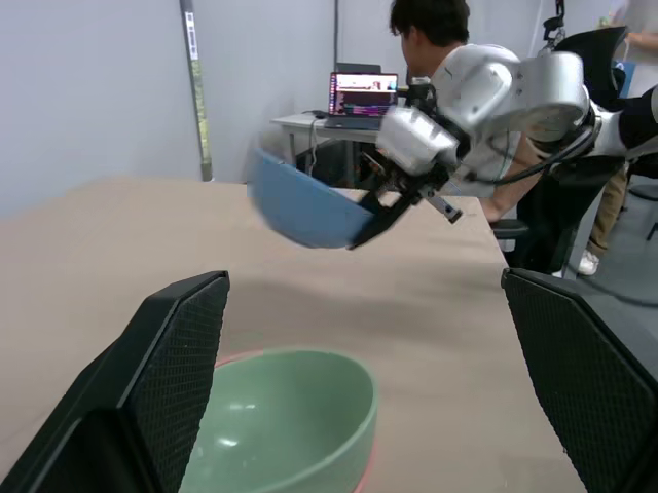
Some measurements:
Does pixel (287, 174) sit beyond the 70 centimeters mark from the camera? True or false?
False.

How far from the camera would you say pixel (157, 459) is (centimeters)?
6.4 centimeters.

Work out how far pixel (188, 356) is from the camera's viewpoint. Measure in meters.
0.075 meters.

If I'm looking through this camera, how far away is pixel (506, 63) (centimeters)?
34.4 centimeters.

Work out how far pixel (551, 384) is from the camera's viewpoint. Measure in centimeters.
8.1 centimeters.

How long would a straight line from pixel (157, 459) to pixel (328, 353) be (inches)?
8.3 inches.

